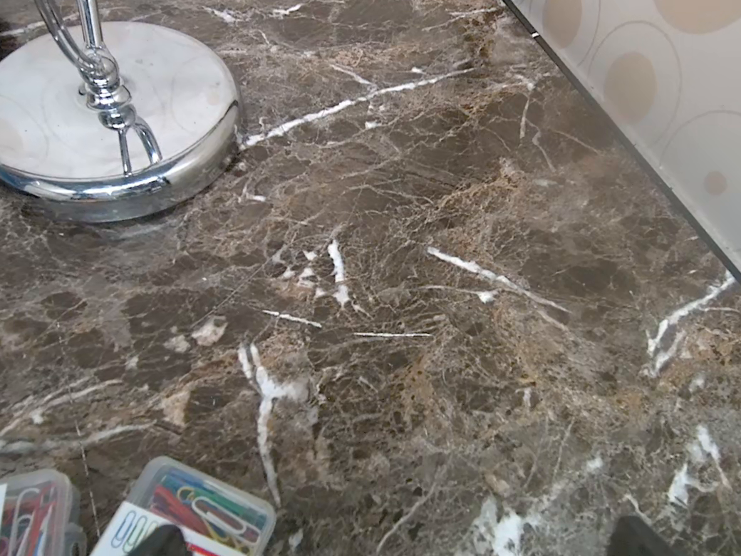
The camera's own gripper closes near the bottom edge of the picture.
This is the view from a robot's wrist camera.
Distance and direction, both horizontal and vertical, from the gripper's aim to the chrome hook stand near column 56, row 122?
Left: 18.9 cm; up: 4.1 cm.
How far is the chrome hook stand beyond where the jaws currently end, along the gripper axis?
Around 20.4 cm.
